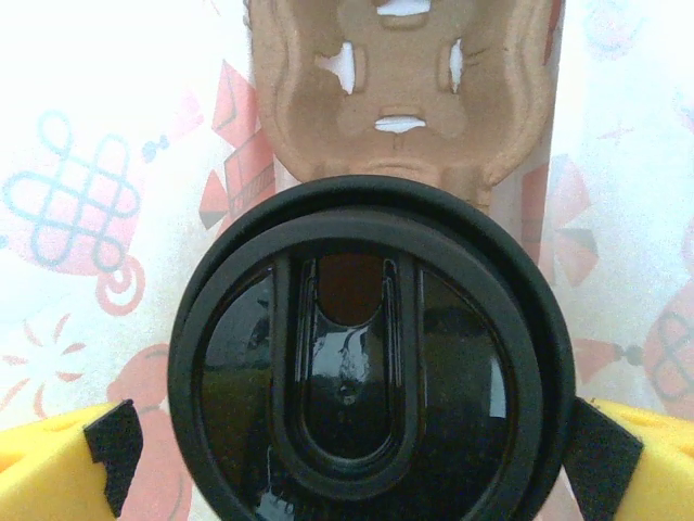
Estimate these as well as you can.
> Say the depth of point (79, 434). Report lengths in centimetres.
approximately 7.4 centimetres
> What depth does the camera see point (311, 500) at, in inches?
approximately 3.5 inches
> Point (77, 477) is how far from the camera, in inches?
approximately 2.9 inches
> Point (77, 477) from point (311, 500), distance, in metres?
approximately 0.045 metres
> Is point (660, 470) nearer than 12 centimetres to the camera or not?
yes
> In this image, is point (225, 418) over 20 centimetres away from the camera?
no
